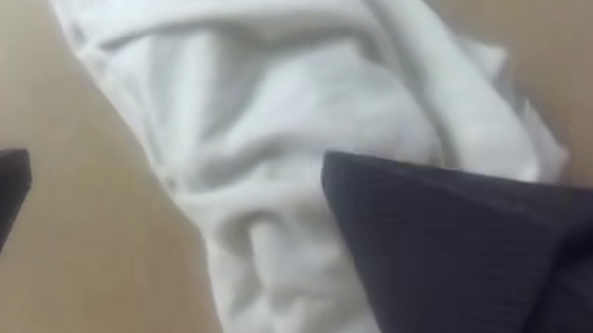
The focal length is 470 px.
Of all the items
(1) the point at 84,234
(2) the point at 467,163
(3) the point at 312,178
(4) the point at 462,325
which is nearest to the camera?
(4) the point at 462,325

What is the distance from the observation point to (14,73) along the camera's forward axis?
7.46 inches

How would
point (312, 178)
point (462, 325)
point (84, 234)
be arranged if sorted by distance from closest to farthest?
1. point (462, 325)
2. point (312, 178)
3. point (84, 234)

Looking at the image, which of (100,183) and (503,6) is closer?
(100,183)

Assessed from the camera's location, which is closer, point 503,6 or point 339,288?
point 339,288

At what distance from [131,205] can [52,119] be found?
0.054m

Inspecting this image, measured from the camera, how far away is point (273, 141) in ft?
0.473

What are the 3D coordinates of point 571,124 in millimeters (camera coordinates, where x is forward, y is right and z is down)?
(267, 180, -13)

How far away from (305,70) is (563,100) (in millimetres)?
207

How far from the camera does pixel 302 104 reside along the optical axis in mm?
146

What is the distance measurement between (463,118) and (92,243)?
16.2 centimetres

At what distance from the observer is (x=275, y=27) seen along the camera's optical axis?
150 millimetres

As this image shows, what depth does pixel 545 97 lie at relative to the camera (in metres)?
0.263

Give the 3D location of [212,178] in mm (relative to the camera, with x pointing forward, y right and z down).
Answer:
(144, -26, 4)

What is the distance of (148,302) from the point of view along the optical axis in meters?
0.199

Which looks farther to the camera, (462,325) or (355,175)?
(355,175)

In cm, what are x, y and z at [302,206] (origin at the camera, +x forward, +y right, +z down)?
(14.1, 0.2, 1.2)

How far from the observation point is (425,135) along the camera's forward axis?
0.155m

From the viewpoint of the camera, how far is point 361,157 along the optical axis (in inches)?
3.94

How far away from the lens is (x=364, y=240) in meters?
0.099

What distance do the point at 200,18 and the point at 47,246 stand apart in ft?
0.416

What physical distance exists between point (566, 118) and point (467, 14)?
96 millimetres
